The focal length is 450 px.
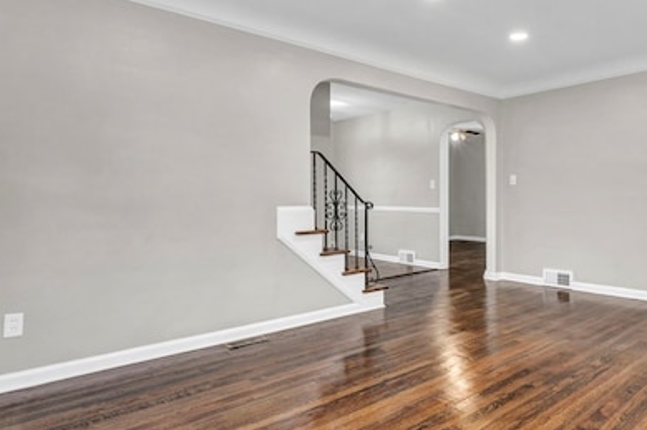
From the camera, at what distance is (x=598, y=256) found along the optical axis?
4.71 meters

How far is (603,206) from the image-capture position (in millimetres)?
4656

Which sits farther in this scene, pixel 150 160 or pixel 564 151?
pixel 564 151

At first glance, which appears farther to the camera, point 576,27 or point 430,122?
point 430,122

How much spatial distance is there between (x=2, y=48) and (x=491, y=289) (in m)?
4.80

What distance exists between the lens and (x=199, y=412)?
2.48 metres

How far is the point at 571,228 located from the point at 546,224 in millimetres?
321

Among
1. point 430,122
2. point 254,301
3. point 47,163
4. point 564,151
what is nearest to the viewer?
point 47,163

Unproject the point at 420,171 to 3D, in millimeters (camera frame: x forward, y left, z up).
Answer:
(7016, -1591, 694)

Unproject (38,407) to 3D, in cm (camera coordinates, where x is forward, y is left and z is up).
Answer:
(269, 145, -101)

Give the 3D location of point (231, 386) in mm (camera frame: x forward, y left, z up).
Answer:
(2792, 505, -996)

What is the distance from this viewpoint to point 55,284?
3055mm

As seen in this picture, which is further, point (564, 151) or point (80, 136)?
point (564, 151)

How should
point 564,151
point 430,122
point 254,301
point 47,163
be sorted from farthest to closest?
point 430,122, point 564,151, point 254,301, point 47,163

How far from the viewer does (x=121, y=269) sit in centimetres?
325

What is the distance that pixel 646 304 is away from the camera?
4.10 meters

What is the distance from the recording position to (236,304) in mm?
3690

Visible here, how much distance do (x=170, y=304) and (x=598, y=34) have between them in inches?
164

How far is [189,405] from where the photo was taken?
2.57 metres

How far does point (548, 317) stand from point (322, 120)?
316 cm

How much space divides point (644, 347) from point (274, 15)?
3764 mm

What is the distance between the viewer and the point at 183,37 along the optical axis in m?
3.48

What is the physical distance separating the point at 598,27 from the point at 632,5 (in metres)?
0.44
